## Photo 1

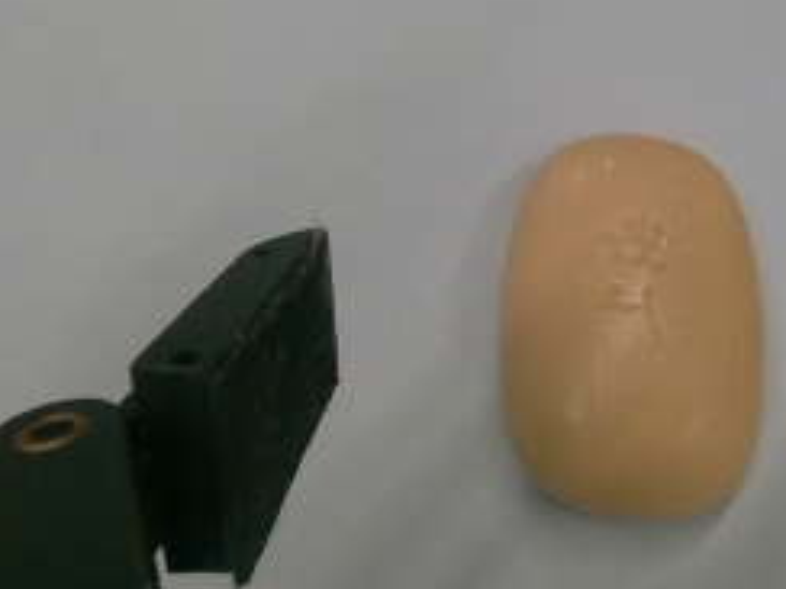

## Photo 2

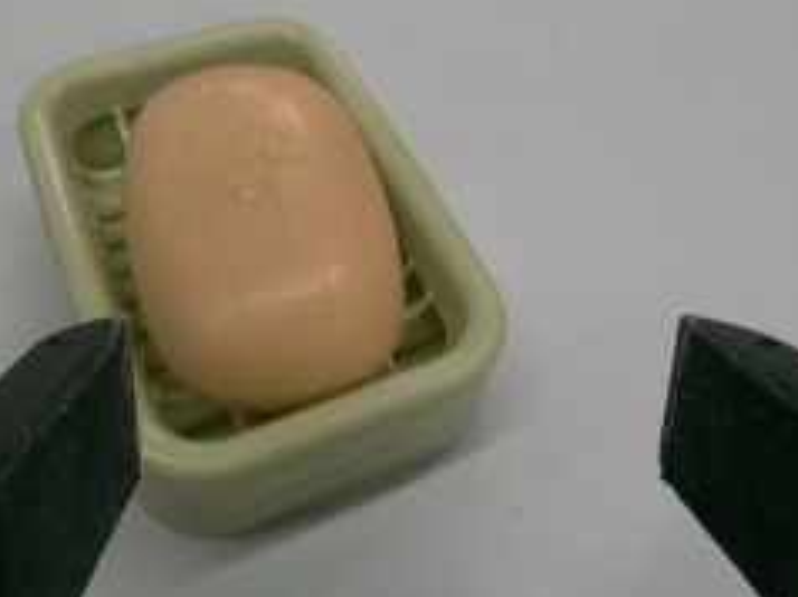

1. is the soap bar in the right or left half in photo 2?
left
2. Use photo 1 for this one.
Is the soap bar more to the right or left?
right
